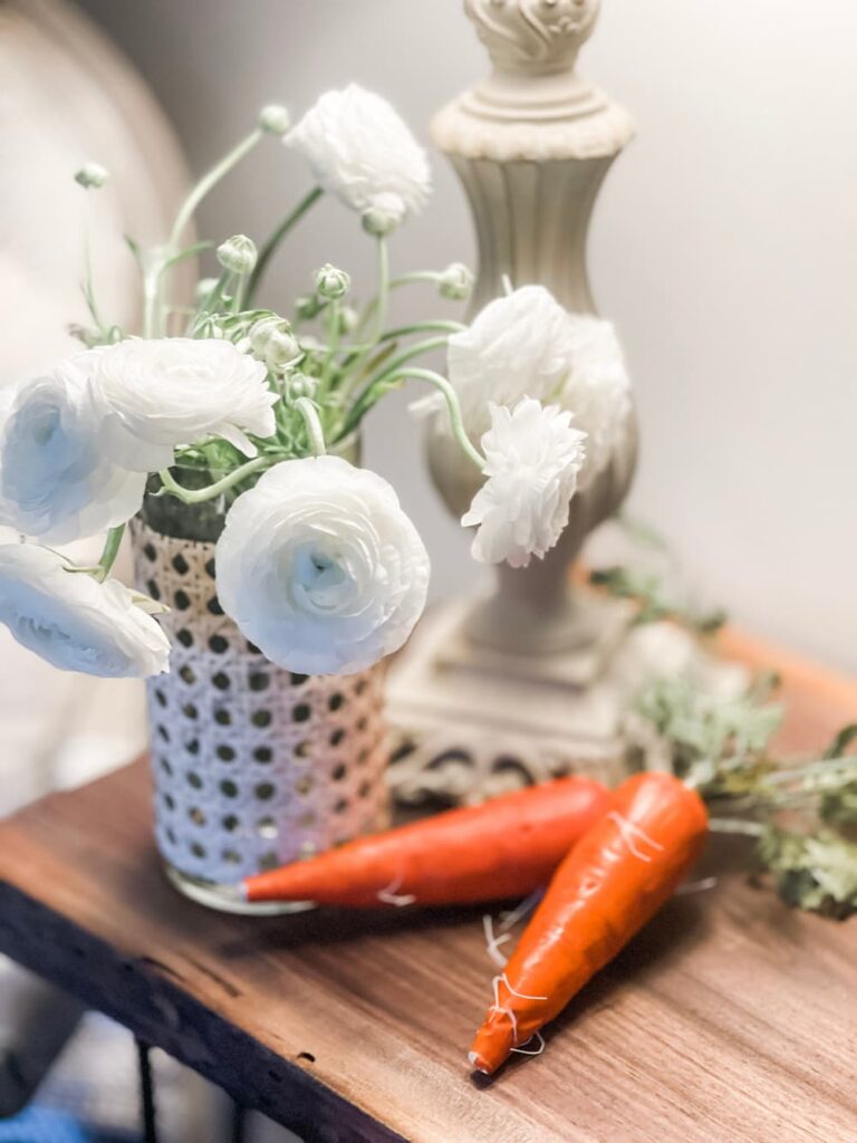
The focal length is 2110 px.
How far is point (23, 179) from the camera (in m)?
1.14
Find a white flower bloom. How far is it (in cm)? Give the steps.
Location: (321, 566)
Opposite edges: (271, 470), (372, 662)
Size in the image = √((372 - 271)² + (662 - 470)²) = 217 px
Physical size ≈ 8.0 cm
Depth = focal length · physical size / size in the image = 2110 · 8.0 / 217 = 77.8 cm
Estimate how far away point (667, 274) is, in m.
1.17
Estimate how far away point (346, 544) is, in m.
0.78
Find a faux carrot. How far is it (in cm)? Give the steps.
Location: (449, 853)
Opposite edges: (247, 897), (607, 808)
Size in the image = √((607 - 247)² + (897 - 808)²) = 371 px
Physical size ≈ 17.0 cm
Depth = focal length · physical size / size in the image = 2110 · 17.0 / 371 = 96.7 cm
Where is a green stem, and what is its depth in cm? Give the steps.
Location: (437, 385)
Opposite edges: (365, 388), (483, 458)
Size in the image = √((483 - 365)² + (458 - 388)²) = 137 px
Physical size ≈ 5.4 cm
Depth = focal length · physical size / size in the image = 2110 · 5.4 / 137 = 83.2 cm
